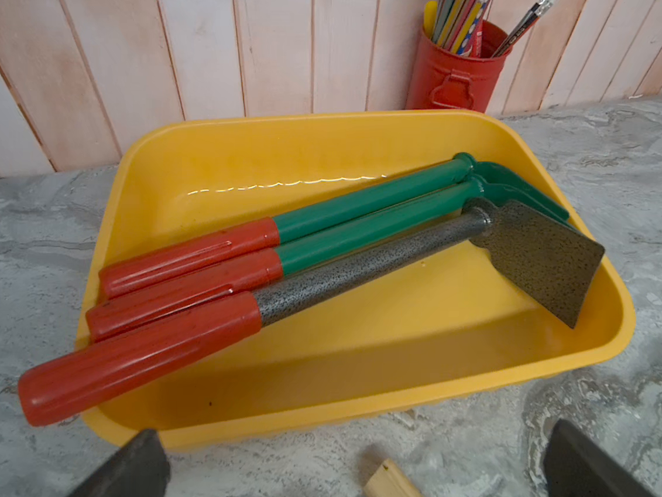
Q1. Between pixel <27, 392> and pixel <608, 132>, which is further from where the shot was taken? Answer in a sentence.
A1. Of pixel <608, 132> and pixel <27, 392>, the more distant from the viewpoint is pixel <608, 132>.

Q2. Which one's further back, pixel <427, 484> or pixel <145, 161>? Answer in a sentence.
A2. Of the two, pixel <427, 484> and pixel <145, 161>, the farther is pixel <145, 161>.

Q3. Tell me the distance from the viewpoint to pixel <518, 322>. Answer in a sentence.
A3. Looking through the camera, pixel <518, 322> is about 32.5 centimetres away.

Q4. Any idea how far pixel <134, 491> is from pixel <518, 322>? Answer in a sentence.
A4. The Euclidean distance from pixel <134, 491> to pixel <518, 322> measures 31.0 centimetres.

Q5. dist pixel <608, 132> to pixel <145, 161>? Answer in a sentence.
A5. The direct distance between pixel <608, 132> and pixel <145, 161> works out to 55.0 centimetres.

Q6. Tell me by how much pixel <591, 132> is farther from the camera than pixel <134, 491>. Answer in a sentence.
A6. Pixel <591, 132> is more remote from the camera than pixel <134, 491> by 39.9 centimetres.

